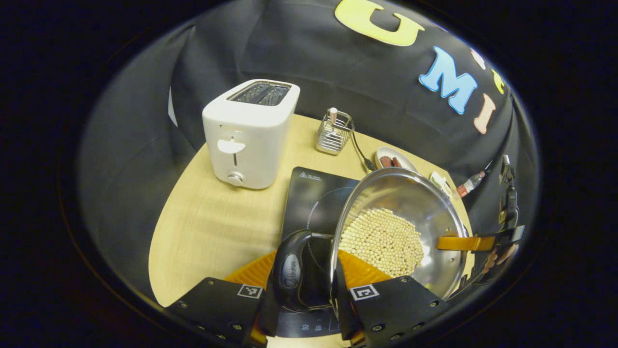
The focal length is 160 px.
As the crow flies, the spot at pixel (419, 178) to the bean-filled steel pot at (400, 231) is 4.2 in.
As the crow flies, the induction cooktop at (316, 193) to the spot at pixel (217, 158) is 7.1 in.
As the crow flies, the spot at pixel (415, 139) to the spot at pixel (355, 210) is 26.8 in.
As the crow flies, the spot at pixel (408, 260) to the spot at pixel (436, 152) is 32.2 in.
